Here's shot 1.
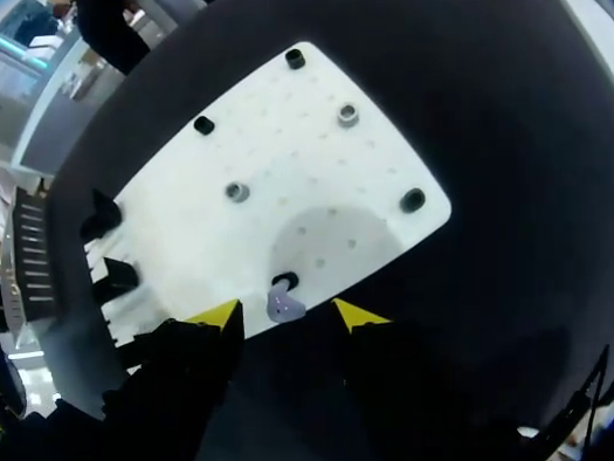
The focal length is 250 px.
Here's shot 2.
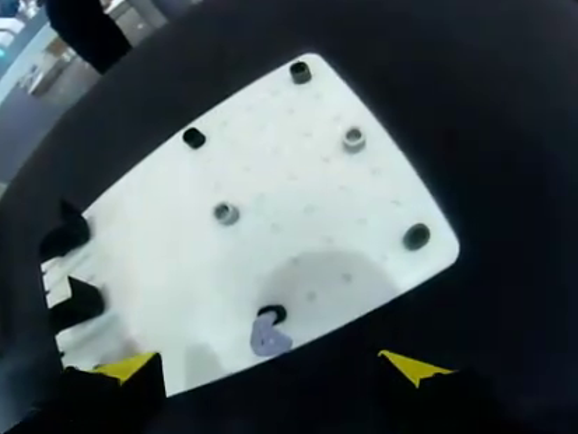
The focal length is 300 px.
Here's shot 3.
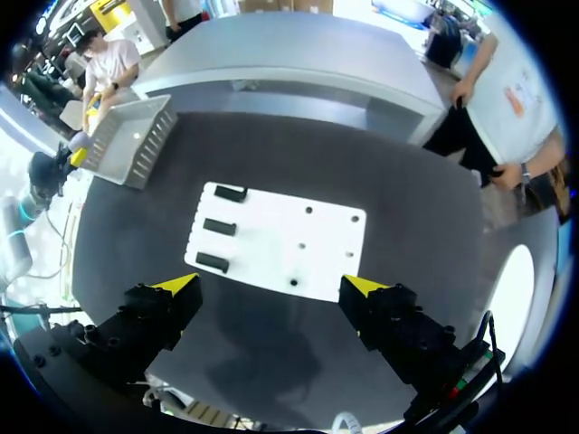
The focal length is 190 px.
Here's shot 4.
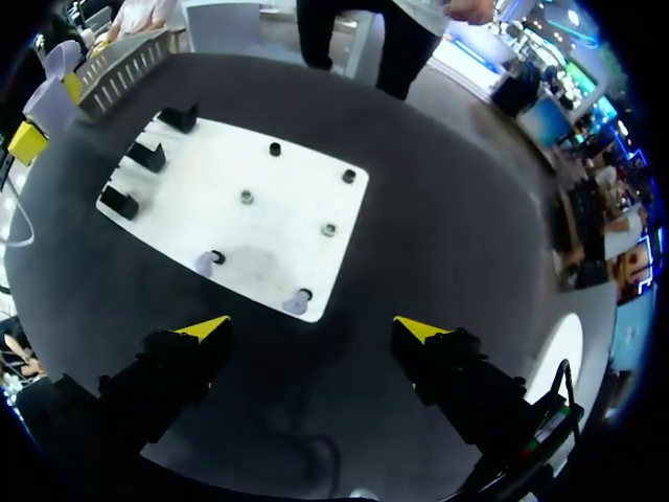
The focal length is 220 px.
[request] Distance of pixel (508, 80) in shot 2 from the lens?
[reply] 146 mm
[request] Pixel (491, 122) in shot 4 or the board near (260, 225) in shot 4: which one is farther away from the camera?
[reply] pixel (491, 122) in shot 4
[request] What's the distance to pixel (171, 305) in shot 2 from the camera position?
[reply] 160 mm
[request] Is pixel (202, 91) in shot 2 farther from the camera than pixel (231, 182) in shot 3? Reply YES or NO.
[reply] NO
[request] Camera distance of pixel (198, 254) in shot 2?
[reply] 163 mm
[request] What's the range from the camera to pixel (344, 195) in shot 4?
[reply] 209 mm
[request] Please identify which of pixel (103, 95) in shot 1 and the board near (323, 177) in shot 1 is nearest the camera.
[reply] the board near (323, 177) in shot 1
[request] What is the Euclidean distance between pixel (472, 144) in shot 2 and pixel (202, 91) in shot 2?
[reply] 188 mm
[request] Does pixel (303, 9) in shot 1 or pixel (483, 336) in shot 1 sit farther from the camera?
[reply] pixel (303, 9) in shot 1
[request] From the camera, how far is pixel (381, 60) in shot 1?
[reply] 137 mm
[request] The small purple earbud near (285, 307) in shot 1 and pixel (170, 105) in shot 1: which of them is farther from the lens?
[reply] pixel (170, 105) in shot 1
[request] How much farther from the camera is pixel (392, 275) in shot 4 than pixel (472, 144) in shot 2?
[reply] 59 mm
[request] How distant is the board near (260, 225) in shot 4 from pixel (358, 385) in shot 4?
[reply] 171 mm
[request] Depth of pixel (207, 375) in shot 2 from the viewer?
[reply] 143 mm
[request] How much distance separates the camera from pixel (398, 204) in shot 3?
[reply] 306 mm
